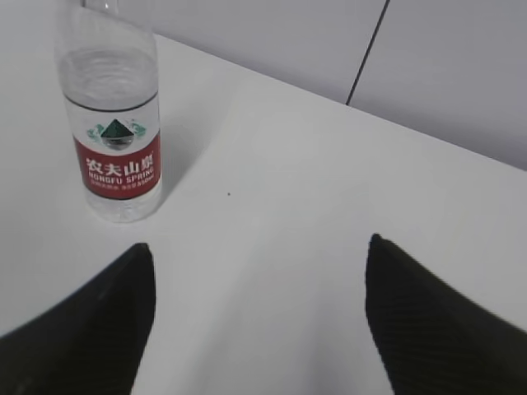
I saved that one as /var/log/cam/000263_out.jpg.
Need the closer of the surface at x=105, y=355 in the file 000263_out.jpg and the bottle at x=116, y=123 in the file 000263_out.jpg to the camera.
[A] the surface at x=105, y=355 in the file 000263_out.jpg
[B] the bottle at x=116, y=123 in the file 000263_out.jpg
A

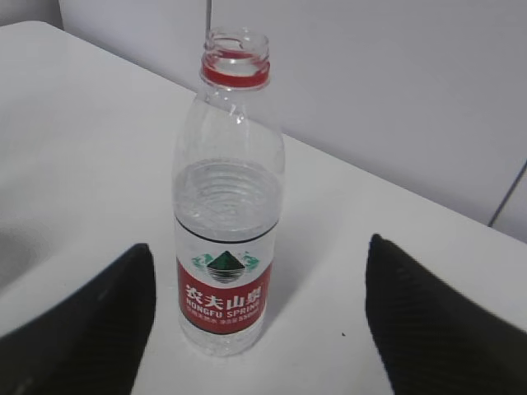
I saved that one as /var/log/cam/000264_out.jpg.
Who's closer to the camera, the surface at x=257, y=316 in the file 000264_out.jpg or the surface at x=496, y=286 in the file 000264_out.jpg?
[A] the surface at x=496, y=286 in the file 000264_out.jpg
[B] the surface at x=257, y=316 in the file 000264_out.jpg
B

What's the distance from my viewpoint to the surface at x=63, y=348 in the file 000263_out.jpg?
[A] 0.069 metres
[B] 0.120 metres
A

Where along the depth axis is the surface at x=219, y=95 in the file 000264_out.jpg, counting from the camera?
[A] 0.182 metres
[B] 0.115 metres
A

